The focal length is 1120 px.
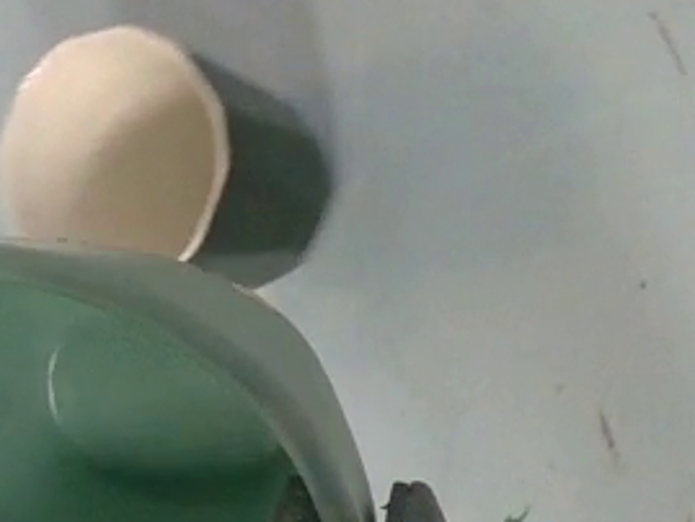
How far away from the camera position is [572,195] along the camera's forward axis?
0.407 metres

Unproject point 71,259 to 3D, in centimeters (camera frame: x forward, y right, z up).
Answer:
(12.3, -3.0, 0.0)

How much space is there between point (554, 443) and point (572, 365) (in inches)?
1.16

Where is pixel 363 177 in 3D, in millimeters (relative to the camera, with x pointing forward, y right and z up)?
(439, 6, 31)

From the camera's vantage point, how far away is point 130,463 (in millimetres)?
180

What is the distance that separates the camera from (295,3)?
455mm

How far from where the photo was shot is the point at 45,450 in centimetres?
17.7

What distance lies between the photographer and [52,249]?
0.126 metres

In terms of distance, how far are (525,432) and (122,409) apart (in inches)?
10.05

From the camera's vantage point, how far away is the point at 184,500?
0.179 m

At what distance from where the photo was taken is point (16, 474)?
17.4cm

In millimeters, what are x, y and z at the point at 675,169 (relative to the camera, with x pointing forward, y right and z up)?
(394, 116, 31)

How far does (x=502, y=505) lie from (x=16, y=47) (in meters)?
0.291

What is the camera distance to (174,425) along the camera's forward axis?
0.581 feet

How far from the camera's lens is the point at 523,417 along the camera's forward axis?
40.9 centimetres

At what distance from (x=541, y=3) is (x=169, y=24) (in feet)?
0.515
